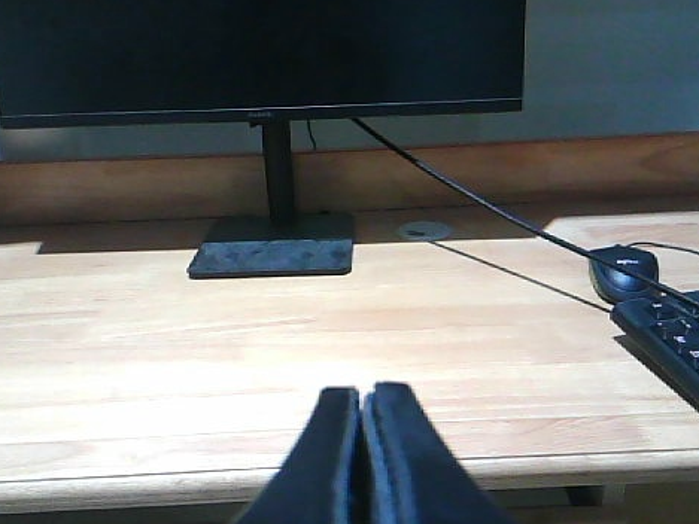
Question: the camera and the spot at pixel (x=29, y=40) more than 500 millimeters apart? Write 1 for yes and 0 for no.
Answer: 1

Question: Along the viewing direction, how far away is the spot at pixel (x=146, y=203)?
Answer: about 952 millimeters

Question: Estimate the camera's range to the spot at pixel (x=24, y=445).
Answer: about 518 millimeters

